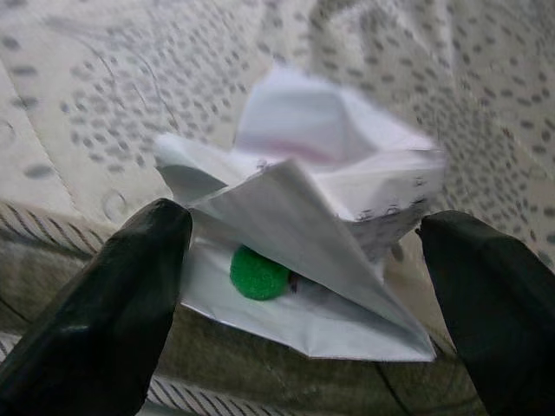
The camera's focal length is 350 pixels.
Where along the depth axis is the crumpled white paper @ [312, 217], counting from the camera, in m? 0.073 m
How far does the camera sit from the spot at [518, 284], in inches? 2.5 in
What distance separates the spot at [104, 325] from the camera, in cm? 5.6 cm
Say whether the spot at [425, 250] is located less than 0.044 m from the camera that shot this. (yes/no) no
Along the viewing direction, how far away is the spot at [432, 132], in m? 0.175 m
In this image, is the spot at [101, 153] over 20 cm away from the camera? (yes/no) no
